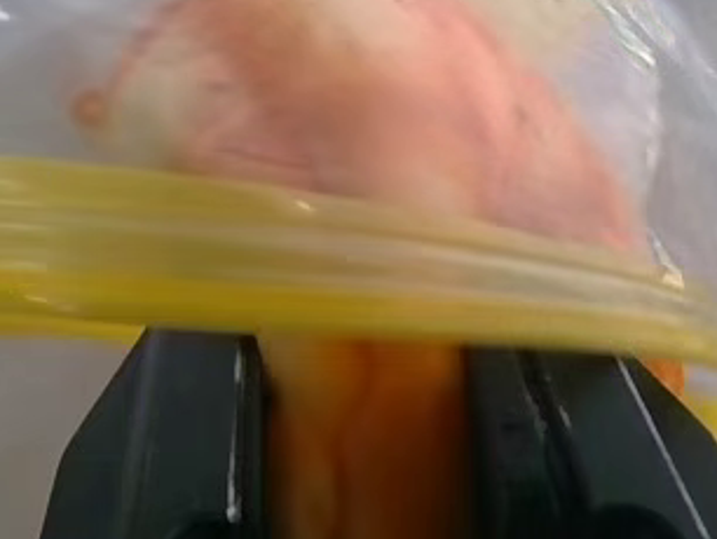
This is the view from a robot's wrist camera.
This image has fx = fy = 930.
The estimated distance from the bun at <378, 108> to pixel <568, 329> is 2 cm.
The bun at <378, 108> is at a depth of 8 cm.
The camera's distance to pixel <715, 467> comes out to 7 cm.
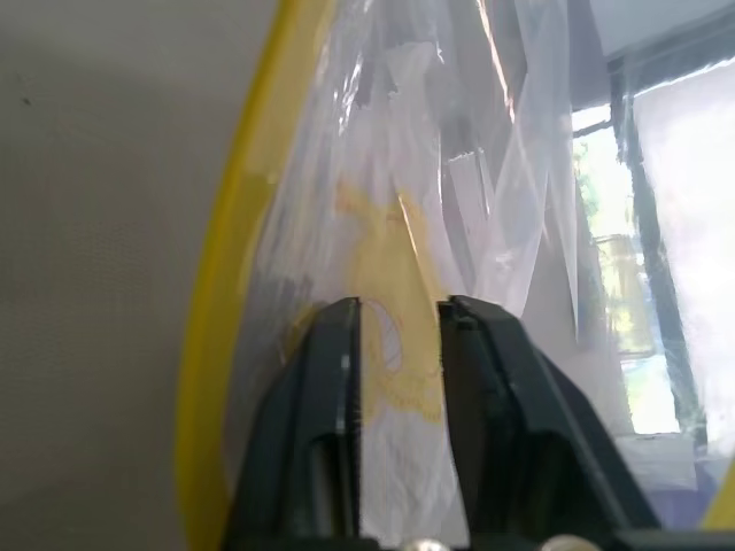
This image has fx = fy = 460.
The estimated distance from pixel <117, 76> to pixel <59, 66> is 1 cm.
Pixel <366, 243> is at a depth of 12 cm.
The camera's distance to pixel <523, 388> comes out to 7 cm.
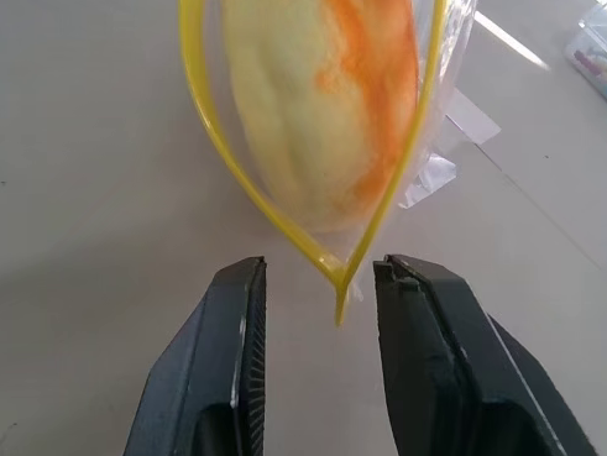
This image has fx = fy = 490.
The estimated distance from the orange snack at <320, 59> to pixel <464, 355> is 6 cm.
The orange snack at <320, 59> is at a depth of 10 cm.
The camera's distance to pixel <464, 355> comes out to 6 cm.
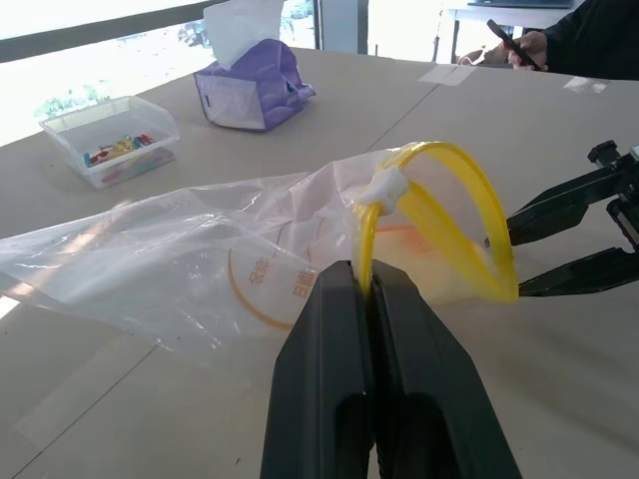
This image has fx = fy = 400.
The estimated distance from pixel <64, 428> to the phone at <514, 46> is 93 cm.
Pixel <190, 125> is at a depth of 49 cm.
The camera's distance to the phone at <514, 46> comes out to 78 cm.
